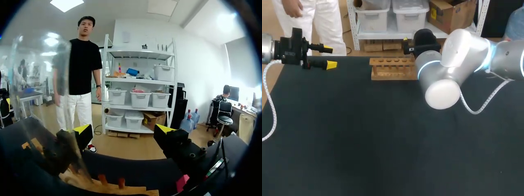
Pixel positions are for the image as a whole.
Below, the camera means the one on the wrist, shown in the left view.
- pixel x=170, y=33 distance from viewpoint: 142 centimeters.
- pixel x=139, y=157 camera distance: 95 centimeters.
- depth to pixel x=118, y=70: 172 centimeters.
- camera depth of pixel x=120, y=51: 128 centimeters.
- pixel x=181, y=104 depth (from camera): 136 centimeters.
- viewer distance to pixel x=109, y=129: 142 centimeters.
